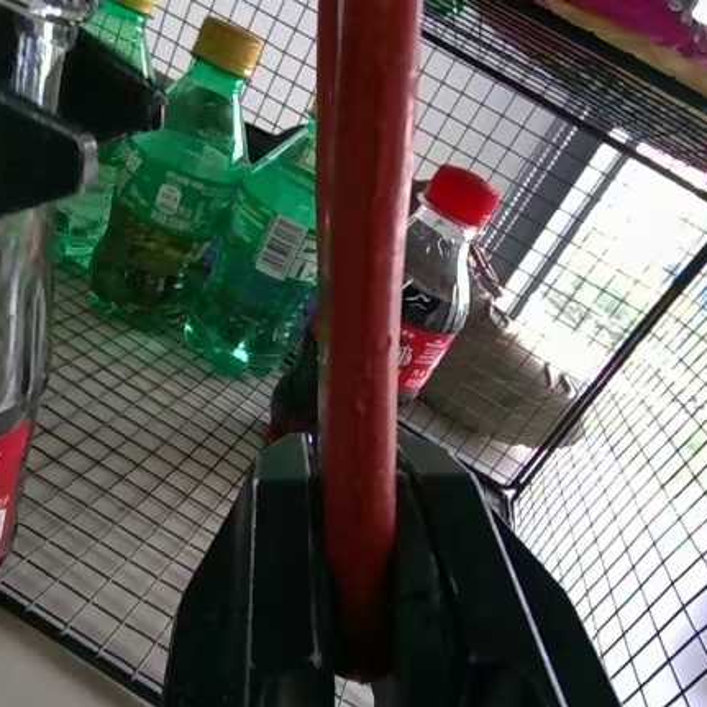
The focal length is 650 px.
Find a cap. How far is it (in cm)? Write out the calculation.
Pixel: (225, 45)
Edge pixels: (199, 32), (256, 60)
Span in the image = √((256 - 199)² + (60 - 32)²) = 64 px
True span ≈ 2.9 cm
Distance from the camera = focal length · true span / span in the image = 650 · 2.9 / 64 = 29.5 cm
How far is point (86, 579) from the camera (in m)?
0.214
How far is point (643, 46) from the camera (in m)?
0.153
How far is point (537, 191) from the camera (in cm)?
65.9
